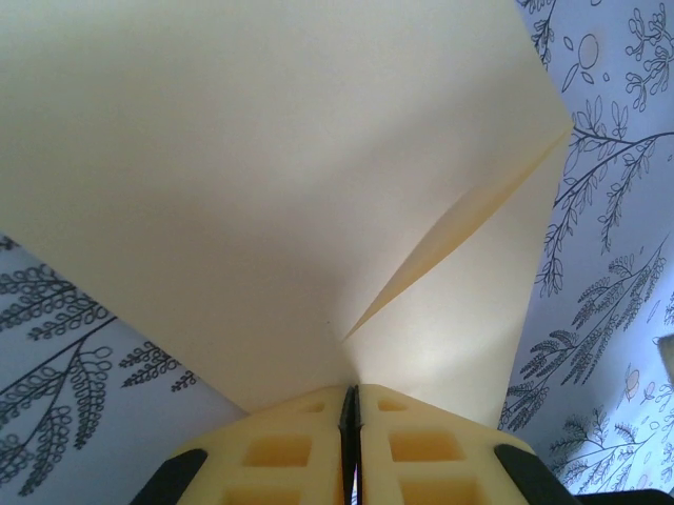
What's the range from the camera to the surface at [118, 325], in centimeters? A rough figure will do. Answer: Roughly 7 cm
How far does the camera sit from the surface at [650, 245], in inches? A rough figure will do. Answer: Roughly 6 in
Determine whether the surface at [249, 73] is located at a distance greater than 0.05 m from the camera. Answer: Yep
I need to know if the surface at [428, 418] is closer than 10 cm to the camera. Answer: Yep
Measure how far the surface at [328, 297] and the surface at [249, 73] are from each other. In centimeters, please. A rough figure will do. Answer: Roughly 4 cm
